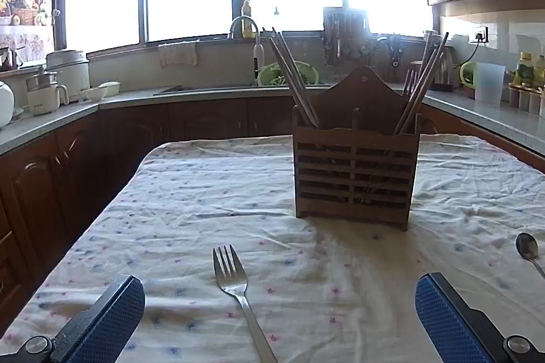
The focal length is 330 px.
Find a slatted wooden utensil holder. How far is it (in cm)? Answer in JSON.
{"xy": [353, 169], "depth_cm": 37.8}
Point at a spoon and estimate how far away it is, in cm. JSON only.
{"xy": [526, 243], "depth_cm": 30.0}
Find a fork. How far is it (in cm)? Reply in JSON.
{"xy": [232, 279], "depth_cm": 30.2}
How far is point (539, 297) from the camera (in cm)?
23.3
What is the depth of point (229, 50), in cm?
182.5
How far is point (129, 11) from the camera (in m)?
1.893
